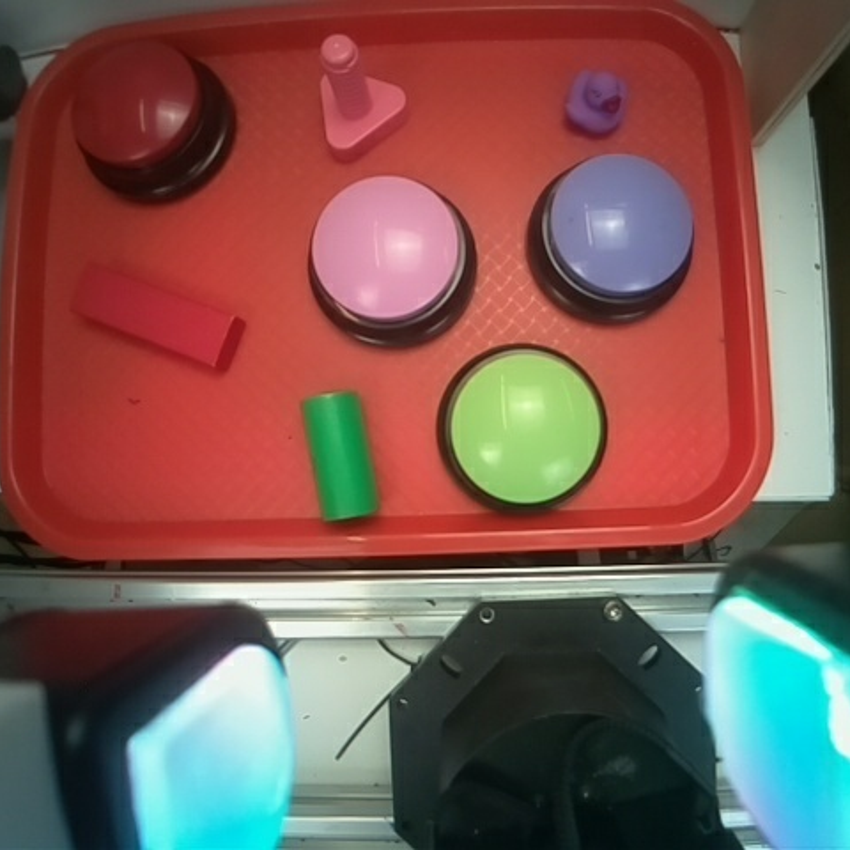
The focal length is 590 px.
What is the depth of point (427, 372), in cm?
30.7
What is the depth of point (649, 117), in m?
0.321
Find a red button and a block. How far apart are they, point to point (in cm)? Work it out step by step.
Red button: pixel (147, 110), depth ≈ 28.0 cm
Block: pixel (158, 317), depth ≈ 29.3 cm
Gap in the image plane ≈ 10.5 cm
Depth gap = 29.3 − 28.0 = 1.3 cm
Total distance = √(gap in the image plane² + depth gap²) = √(10.5² + 1.3²) = 10.6 cm
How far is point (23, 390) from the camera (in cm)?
29.4
